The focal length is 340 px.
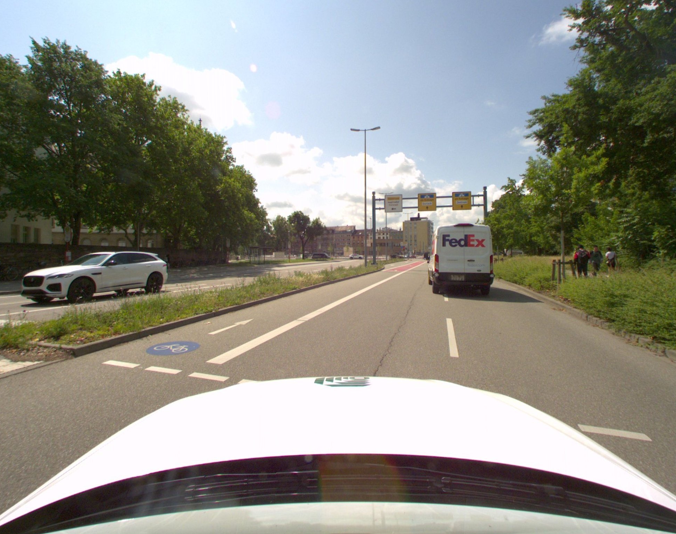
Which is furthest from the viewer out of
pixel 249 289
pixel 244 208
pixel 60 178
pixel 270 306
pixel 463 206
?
pixel 244 208

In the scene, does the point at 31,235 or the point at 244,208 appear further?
the point at 244,208

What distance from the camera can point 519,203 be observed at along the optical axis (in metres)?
12.4

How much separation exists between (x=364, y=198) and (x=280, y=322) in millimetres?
28627

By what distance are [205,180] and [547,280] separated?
102ft

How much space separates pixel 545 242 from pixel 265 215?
45.2 meters

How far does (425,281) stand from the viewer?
17.8 metres

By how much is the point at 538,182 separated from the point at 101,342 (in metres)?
13.1

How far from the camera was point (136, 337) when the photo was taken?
5.71 m

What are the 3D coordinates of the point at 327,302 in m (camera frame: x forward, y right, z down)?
(9.88, -0.32, 1.00)

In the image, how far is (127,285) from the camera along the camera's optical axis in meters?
12.3

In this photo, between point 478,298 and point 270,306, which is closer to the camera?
point 270,306

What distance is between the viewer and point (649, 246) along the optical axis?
17.9 meters

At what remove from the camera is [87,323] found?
19.2 feet

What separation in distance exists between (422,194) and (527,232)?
29.5 meters

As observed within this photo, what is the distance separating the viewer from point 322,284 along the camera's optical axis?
14.6 meters

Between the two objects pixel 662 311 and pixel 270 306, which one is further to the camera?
pixel 270 306

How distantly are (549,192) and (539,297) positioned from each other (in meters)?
3.82

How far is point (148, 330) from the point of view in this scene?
5.99 m

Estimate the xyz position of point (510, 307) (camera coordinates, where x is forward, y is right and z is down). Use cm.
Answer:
(920, 465, 108)

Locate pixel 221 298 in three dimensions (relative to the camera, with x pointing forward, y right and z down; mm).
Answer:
(9430, -3243, 836)

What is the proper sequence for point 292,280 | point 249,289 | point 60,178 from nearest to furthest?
1. point 249,289
2. point 292,280
3. point 60,178

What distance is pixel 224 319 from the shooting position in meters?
7.32
